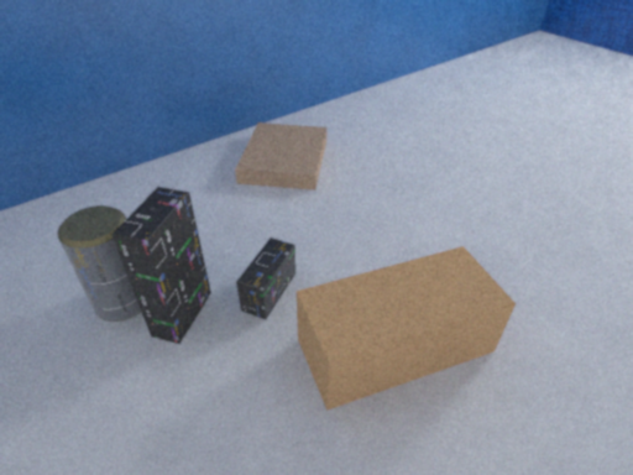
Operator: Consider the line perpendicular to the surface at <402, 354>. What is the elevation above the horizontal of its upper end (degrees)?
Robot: 0 degrees.
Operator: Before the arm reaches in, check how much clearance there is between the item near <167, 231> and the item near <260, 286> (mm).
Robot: 45 mm.
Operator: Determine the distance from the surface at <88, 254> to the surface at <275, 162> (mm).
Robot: 349 mm.
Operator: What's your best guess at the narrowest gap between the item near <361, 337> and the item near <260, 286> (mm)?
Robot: 46 mm.
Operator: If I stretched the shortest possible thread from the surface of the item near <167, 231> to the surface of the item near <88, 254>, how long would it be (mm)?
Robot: 26 mm.
